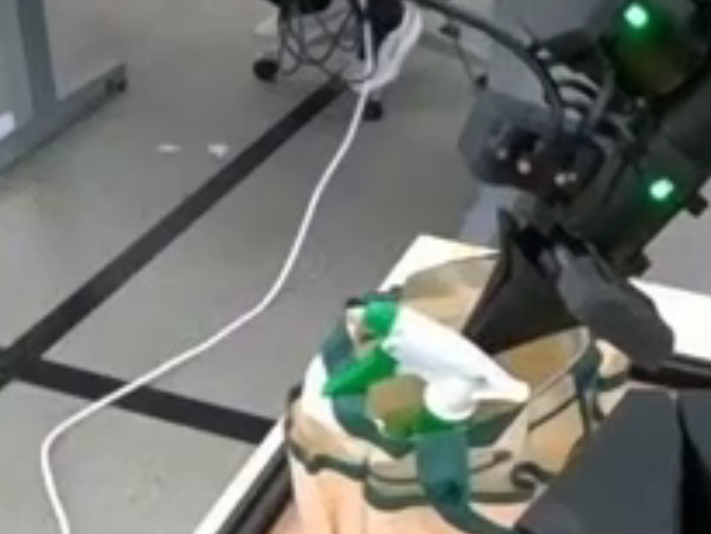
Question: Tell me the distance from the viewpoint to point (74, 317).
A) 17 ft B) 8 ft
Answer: B

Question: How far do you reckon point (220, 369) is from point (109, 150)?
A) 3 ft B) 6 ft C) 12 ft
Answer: A

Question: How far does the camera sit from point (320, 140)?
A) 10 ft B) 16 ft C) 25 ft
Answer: A

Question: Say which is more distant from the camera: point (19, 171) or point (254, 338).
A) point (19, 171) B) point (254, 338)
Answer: A

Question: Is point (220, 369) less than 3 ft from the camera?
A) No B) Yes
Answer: A

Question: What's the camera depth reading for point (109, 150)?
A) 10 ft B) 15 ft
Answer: A

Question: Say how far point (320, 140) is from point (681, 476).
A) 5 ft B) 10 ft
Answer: B

